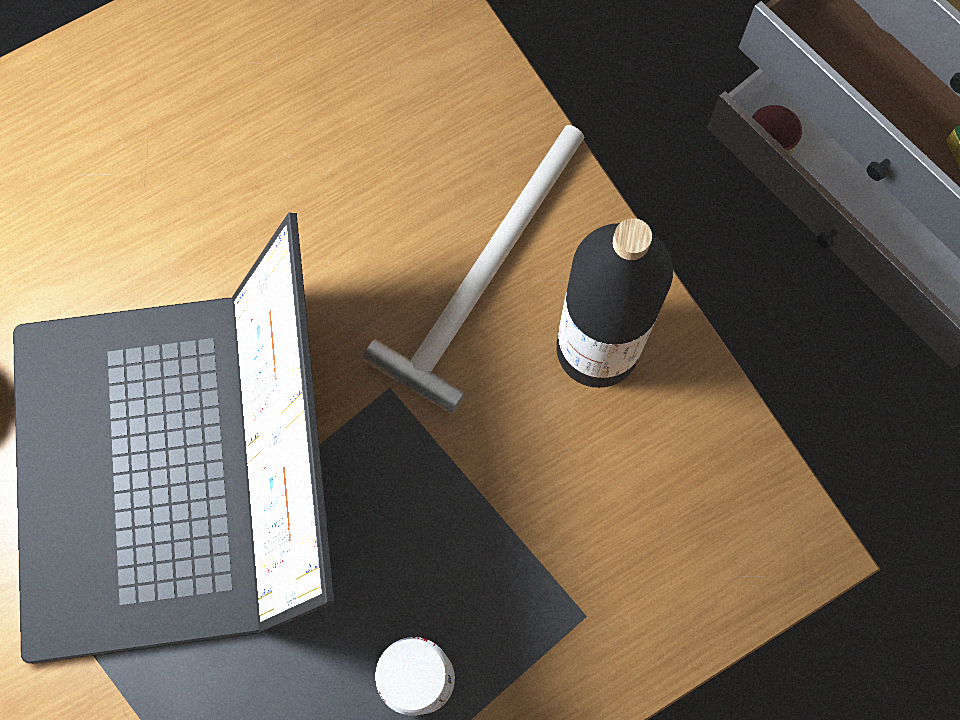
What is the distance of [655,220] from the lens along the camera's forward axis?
2.03m

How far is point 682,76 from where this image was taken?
2108 millimetres

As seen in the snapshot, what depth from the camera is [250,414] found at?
1.19 m

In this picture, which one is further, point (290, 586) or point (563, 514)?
point (563, 514)

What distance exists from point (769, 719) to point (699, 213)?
0.84m

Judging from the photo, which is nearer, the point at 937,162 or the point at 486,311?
the point at 486,311

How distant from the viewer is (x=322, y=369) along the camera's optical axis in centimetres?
124.4

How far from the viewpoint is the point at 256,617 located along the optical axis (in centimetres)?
116.0

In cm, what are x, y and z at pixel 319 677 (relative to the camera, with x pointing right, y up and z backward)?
(-15.7, -31.1, -115.6)

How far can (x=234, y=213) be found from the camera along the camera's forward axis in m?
1.29

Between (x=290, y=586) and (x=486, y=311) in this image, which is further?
(x=486, y=311)

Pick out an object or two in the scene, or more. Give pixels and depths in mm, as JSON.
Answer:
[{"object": "bottle", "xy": [612, 302], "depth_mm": 1004}, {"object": "jar", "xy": [414, 676], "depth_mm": 1010}]

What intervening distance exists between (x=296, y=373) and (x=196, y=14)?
54.6 cm

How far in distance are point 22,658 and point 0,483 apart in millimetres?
181

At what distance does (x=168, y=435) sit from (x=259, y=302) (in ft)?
0.58

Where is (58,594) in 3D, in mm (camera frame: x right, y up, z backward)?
(-416, -232, -1167)

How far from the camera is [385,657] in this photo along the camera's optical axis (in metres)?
1.01

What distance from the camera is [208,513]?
1189 millimetres
